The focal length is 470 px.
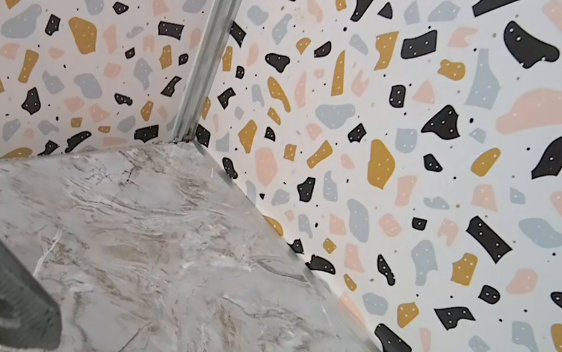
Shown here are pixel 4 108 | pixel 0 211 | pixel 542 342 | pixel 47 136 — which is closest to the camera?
pixel 0 211

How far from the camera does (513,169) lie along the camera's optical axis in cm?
62.6

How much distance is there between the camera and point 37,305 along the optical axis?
0.11 meters

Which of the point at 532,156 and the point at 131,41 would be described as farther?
the point at 131,41

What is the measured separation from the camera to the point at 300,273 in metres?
0.76

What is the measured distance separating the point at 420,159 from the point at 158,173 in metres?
0.40

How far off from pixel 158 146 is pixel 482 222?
0.52 m

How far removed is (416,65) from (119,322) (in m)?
0.48

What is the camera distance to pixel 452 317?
26.58 inches

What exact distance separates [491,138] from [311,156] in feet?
0.81

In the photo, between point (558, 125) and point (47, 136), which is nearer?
point (558, 125)

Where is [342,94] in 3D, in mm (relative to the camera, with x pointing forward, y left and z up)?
(753, -77, 106)

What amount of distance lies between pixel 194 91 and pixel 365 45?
0.34 m

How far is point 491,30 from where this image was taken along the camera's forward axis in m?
0.63

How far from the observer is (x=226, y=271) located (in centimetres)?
68.4

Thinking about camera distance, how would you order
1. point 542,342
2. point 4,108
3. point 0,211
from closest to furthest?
point 0,211 → point 542,342 → point 4,108

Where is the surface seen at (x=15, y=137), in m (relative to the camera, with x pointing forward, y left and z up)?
(0.708, 0.440, 0.065)

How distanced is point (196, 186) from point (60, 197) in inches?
9.77

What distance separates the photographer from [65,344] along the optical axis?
464 mm

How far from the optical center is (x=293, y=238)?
83.1cm

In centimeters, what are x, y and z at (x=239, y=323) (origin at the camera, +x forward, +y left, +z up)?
(61.4, 5.7, -18.5)

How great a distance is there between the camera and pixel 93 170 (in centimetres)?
72.4

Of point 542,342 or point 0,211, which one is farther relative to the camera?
point 542,342
